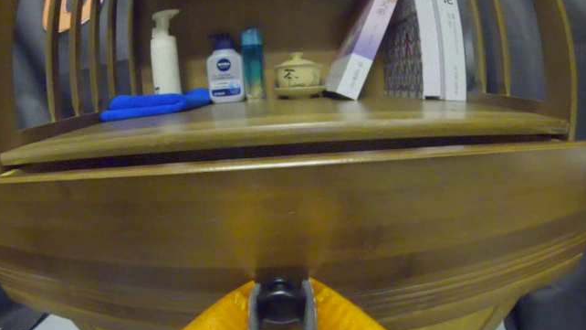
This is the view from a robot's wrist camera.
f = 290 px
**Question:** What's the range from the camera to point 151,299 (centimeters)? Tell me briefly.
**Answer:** Point 151,299 is at a depth of 15.3 cm.

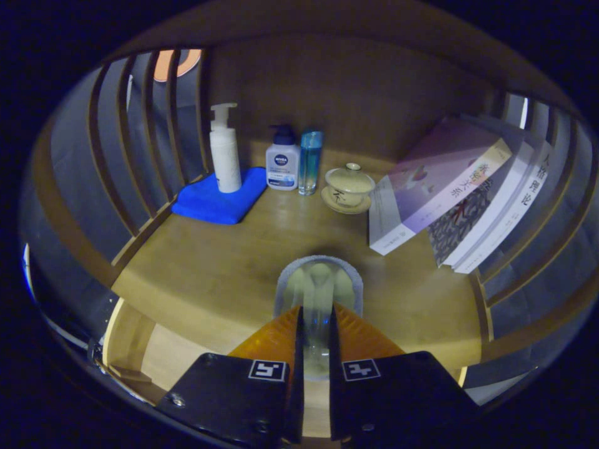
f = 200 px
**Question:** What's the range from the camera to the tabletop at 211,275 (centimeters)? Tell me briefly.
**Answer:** The tabletop at 211,275 is at a depth of 22.3 cm.

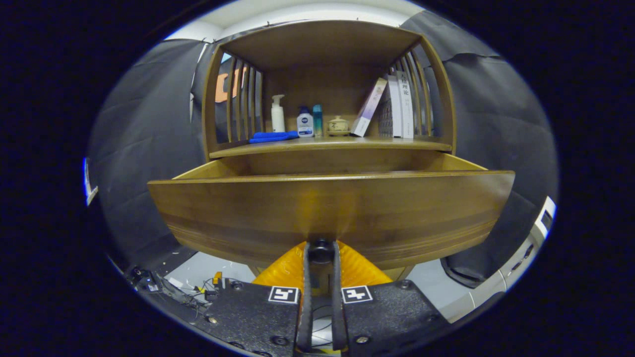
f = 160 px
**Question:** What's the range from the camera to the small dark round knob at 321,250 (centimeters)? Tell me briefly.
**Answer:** The small dark round knob at 321,250 is at a depth of 12.3 cm.

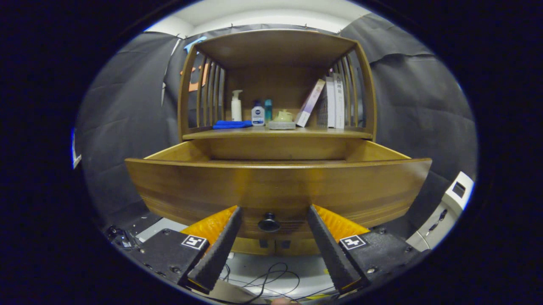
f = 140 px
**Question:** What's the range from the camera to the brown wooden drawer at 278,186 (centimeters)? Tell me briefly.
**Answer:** The brown wooden drawer at 278,186 is at a depth of 13.6 cm.

